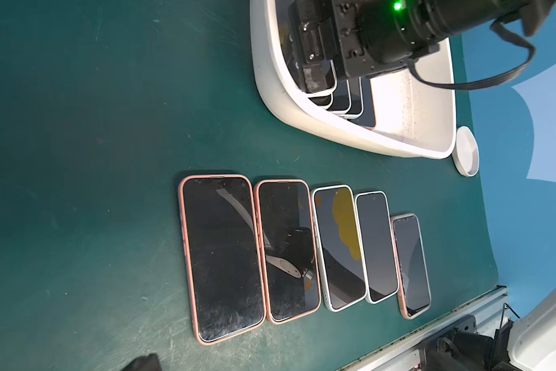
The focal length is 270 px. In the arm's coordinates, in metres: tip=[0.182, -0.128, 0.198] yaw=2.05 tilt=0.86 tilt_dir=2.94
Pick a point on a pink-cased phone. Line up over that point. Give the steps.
Pink-cased phone: pixel (186, 245)
Spot straight below the gripper: (170, 291)
Gap right in the picture ≈ 0.010 m
Gap up in the picture ≈ 0.038 m
Picture right, in the arm's axes = (cos(yaw), sin(yaw)) = (cos(2.05), sin(2.05)) = (-0.461, 0.887)
Picture up, in the arm's axes = (-sin(yaw), cos(yaw)) = (-0.887, -0.461)
Move = gap right * picture right + gap up * picture up = 0.010 * (-0.461, 0.887) + 0.038 * (-0.887, -0.461) = (-0.038, -0.009) m
Target = tip + move = (0.182, -0.128) + (-0.038, -0.009) = (0.144, -0.137) m
Length of the move = sqrt((-0.038)^2 + (-0.009)^2) = 0.039 m
Lined up already (within 0.02 m)? 0.039 >= 0.02, so no
